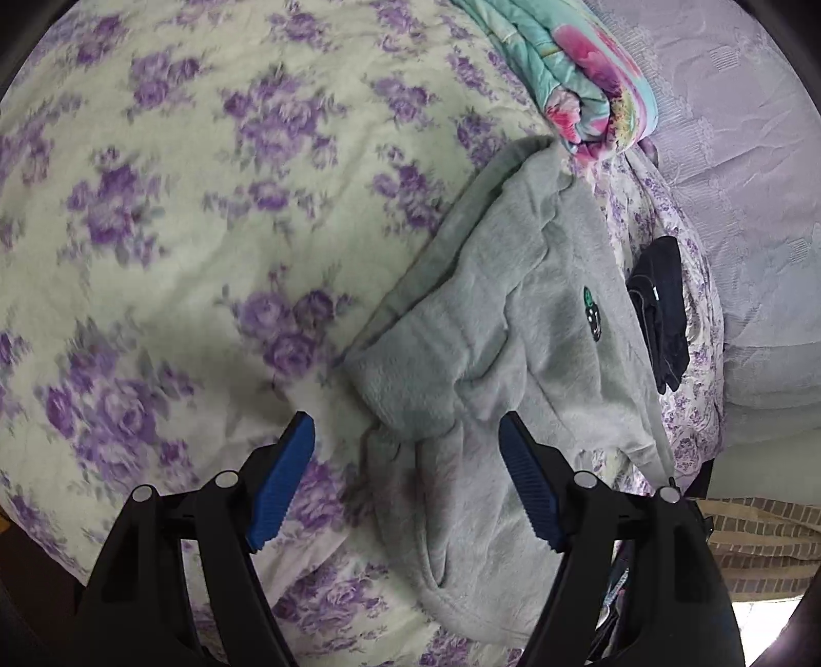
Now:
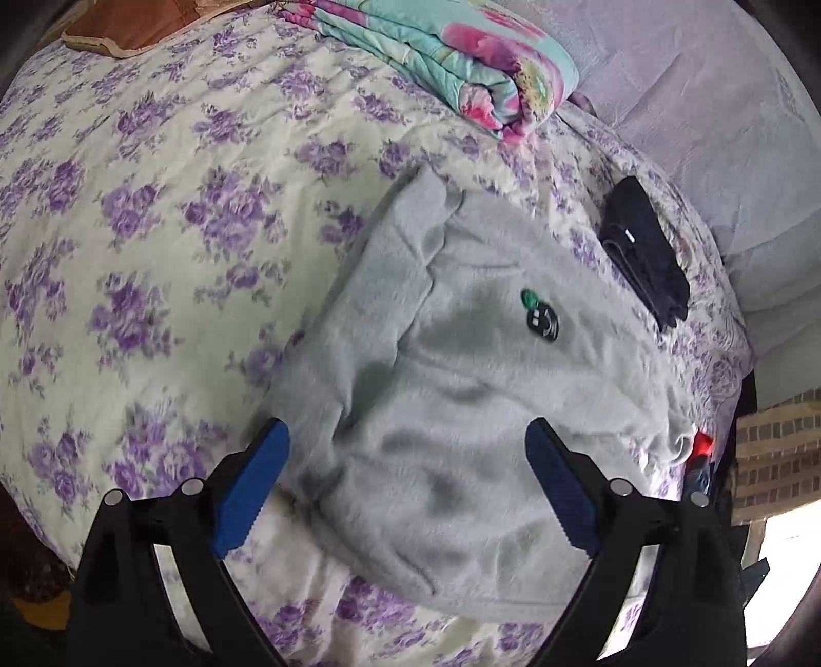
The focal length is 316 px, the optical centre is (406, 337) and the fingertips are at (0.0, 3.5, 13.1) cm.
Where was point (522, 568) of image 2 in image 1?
[488, 583]
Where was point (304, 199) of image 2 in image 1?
[368, 134]
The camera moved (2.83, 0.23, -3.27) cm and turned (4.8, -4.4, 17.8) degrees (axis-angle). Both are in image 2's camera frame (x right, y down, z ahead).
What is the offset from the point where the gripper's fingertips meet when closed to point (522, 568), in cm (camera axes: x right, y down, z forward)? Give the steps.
In image 1: (488, 583)
Lens distortion: too large to triangulate
Depth ≈ 18.1 cm
Right of the camera ≈ 8.9 cm
Down from the camera ≈ 17.7 cm
Offset = (right, down, depth) - fingertips = (8.9, 17.7, 18.1) - (0.0, 3.5, 13.1) = (8.9, 14.2, 5.0) cm
Between the fingers? no
